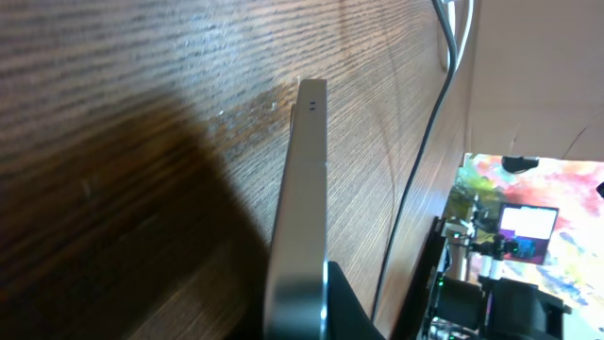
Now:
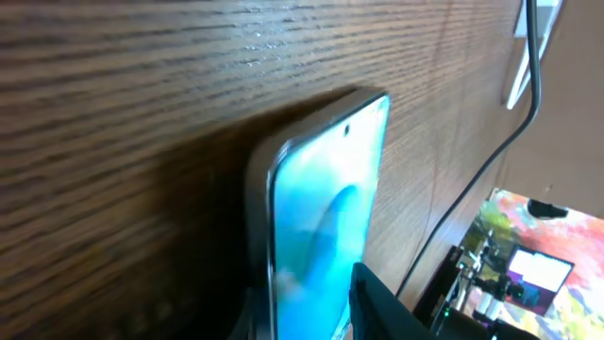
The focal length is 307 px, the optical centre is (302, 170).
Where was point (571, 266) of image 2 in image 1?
[556, 212]
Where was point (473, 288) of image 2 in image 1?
[472, 254]
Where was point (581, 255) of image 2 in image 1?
[563, 199]
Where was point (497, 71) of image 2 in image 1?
[427, 39]
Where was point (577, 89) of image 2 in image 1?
[514, 44]
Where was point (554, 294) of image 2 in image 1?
[547, 241]
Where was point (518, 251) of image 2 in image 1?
[505, 209]
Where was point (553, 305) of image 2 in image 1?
[549, 252]
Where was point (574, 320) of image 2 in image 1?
[571, 262]
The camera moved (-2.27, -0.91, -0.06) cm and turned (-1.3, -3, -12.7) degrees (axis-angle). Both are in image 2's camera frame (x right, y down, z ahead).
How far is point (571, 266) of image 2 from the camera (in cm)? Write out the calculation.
Same point in image 1: (556, 212)
Lens distortion: small
Without the rotation = (556, 212) rotated by (1.3, 3, 12.7) degrees = (567, 265)
Shift in x = 567 - 571 = -4 px, too small to triangulate
Estimated depth ~ 189.5 cm
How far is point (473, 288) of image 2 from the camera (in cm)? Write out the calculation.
Same point in image 1: (472, 254)
Lens distortion: small
Without the rotation = (472, 254) rotated by (1.3, 3, 12.7) degrees = (469, 287)
Shift in x = 469 - 473 = -4 px, too small to triangulate
Estimated depth ~ 194.2 cm
